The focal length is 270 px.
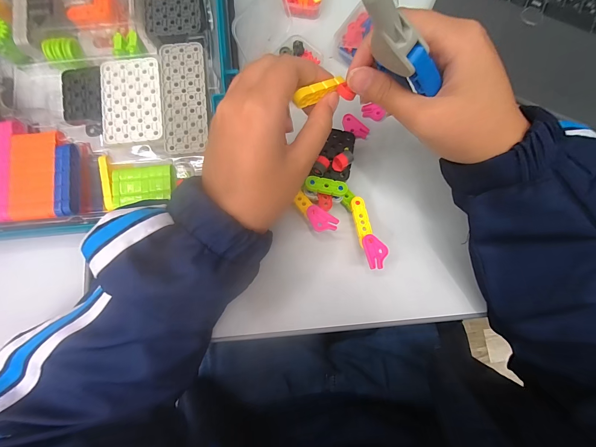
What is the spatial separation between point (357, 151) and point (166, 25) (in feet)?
0.686

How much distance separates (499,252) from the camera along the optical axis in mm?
207

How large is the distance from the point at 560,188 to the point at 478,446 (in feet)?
0.657

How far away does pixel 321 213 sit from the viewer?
245 millimetres

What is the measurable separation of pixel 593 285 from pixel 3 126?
465mm

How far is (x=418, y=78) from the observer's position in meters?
0.163

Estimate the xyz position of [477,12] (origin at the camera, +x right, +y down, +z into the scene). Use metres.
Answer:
(0.190, -0.223, 0.291)

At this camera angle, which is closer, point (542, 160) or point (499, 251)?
point (542, 160)

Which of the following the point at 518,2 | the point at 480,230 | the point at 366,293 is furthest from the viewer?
the point at 518,2

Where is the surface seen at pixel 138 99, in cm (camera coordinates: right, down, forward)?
(-13.8, -10.8, 23.9)

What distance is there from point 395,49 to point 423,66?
0.023m

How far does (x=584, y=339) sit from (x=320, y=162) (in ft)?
0.781

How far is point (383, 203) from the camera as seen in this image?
275mm

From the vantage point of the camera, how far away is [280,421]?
1.009ft

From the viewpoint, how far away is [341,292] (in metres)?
0.263

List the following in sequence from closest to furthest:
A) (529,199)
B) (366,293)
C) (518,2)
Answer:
(529,199) → (366,293) → (518,2)

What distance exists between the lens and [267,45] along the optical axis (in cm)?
29.9

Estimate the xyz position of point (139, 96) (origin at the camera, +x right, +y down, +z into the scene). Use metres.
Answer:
(-0.137, -0.110, 0.239)

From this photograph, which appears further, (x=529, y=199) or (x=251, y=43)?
(x=251, y=43)

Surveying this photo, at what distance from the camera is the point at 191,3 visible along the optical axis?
0.249 meters

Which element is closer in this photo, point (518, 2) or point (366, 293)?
point (366, 293)

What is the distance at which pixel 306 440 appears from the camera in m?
0.272

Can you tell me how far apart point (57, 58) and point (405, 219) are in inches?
13.88
